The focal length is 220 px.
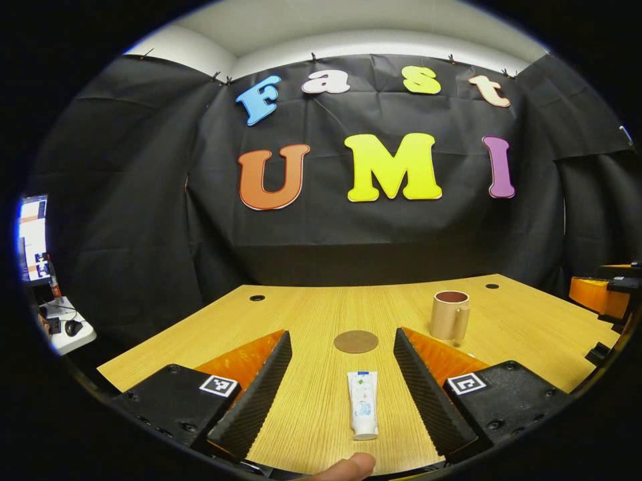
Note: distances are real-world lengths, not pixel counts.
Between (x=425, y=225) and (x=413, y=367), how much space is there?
678 millimetres

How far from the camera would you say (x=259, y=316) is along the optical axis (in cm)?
51.2

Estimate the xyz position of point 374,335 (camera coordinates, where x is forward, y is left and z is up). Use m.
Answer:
(0.391, -0.107, -0.224)

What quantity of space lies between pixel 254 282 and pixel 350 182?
0.57m

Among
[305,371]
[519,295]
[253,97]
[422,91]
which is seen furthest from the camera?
[253,97]

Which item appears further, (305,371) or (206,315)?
(206,315)

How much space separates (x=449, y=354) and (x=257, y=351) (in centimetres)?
11.6

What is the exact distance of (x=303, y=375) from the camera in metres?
0.28

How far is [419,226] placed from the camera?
2.237 feet

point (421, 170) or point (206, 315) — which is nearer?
point (206, 315)

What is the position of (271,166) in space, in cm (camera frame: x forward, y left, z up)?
(76.8, 19.8, 32.2)

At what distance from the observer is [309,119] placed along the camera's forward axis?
750 millimetres

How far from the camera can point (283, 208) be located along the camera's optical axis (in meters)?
0.76

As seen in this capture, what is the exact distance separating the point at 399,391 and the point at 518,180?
0.96 meters

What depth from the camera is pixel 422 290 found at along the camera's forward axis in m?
0.63

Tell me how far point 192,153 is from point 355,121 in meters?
0.69

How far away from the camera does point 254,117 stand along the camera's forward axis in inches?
30.52

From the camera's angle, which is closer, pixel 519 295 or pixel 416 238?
pixel 519 295

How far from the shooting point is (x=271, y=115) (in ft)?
2.54

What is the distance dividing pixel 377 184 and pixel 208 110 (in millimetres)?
878

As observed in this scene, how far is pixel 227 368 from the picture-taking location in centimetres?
8.9

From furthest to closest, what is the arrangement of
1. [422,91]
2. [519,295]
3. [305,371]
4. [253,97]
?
[253,97] > [422,91] > [519,295] > [305,371]

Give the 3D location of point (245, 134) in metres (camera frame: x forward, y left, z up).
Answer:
(0.786, 0.344, 0.519)
